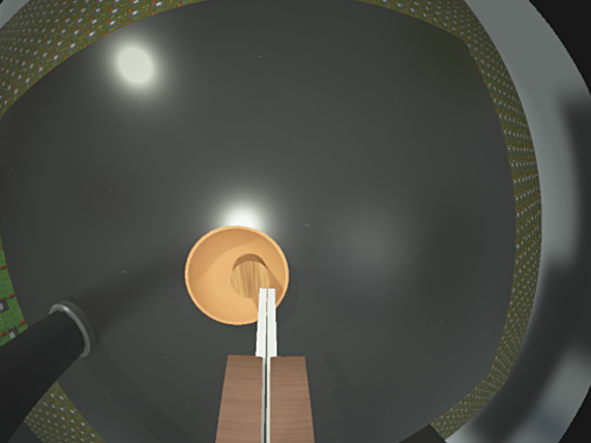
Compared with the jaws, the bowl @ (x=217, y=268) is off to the left.
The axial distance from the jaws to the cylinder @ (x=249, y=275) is 6.5 cm.
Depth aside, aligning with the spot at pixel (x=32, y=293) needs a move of 39.6 cm to the left and 8.7 cm down.
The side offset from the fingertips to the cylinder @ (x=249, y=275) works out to 1.6 cm to the left.
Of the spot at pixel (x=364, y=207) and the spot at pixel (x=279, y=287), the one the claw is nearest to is the spot at pixel (x=279, y=287).
